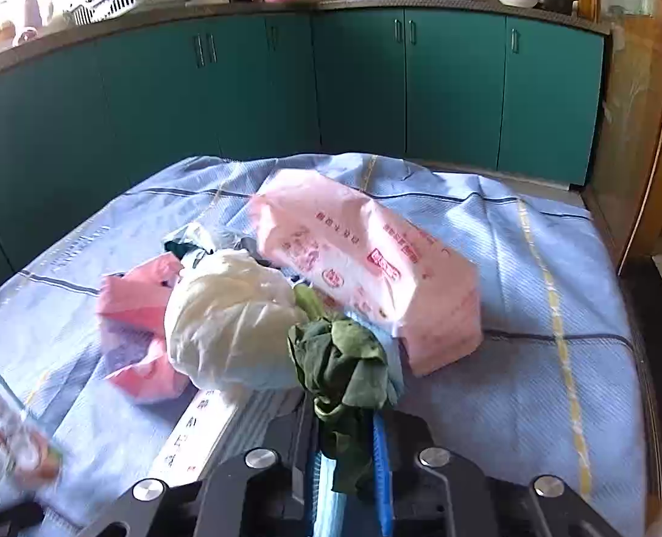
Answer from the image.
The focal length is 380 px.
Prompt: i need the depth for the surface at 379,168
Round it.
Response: 38 cm

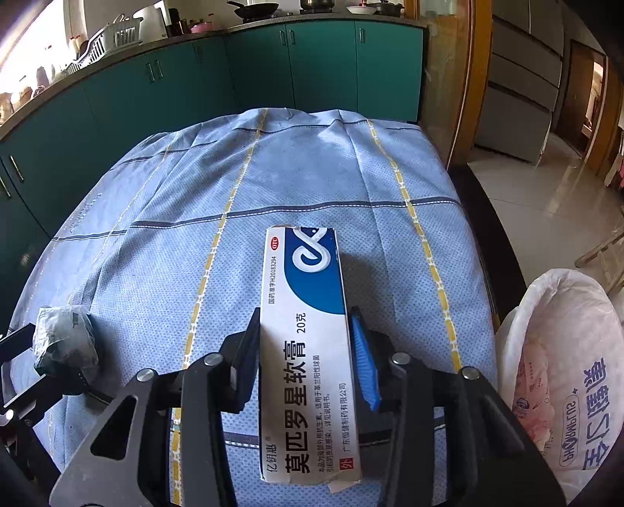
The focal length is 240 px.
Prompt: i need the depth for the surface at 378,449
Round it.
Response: 8 cm

